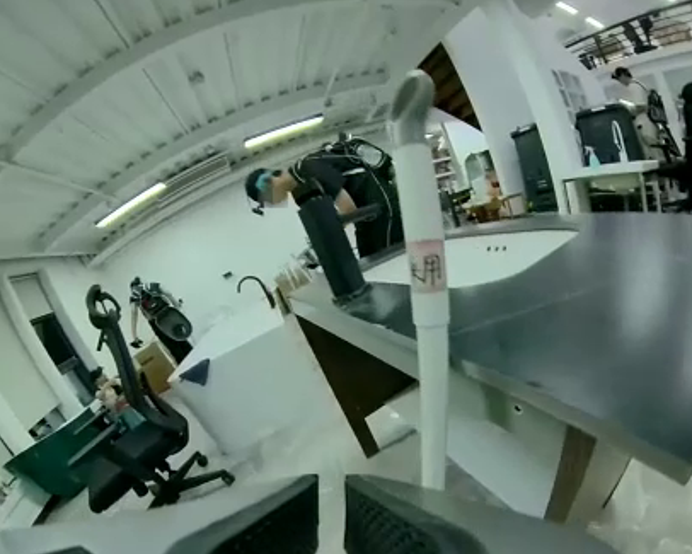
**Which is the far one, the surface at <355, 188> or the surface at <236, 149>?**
The surface at <236, 149>

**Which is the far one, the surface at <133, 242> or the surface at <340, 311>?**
The surface at <133, 242>

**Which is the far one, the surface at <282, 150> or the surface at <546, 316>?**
The surface at <282, 150>

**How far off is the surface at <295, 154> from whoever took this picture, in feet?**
14.2 ft

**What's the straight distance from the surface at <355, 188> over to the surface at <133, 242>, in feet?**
14.2 ft

